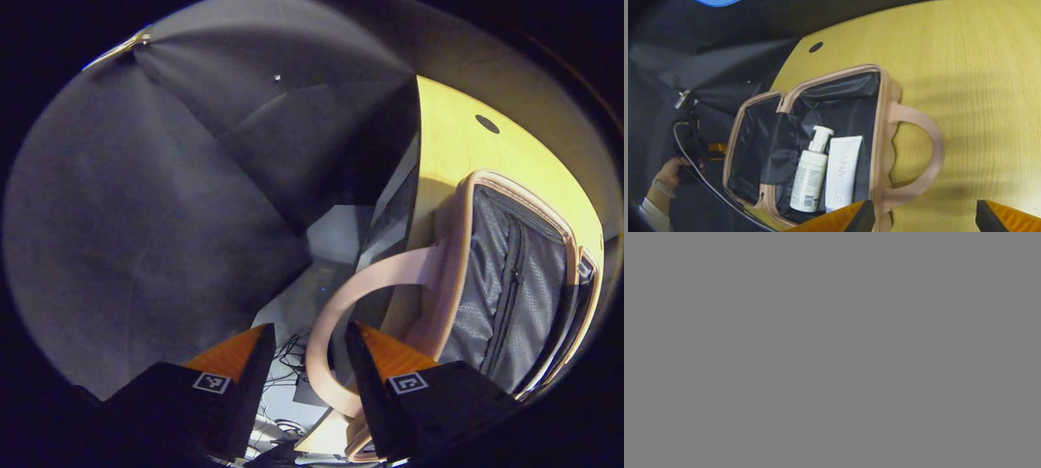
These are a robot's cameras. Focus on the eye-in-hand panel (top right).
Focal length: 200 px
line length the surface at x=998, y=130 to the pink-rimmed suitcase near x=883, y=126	15.2 cm
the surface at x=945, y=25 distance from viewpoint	32.5 cm
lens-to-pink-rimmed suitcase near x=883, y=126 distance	24.8 cm
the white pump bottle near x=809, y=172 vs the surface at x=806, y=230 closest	the surface at x=806, y=230
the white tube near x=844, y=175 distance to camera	30.1 cm
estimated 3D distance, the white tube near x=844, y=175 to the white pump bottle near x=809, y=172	6.6 cm
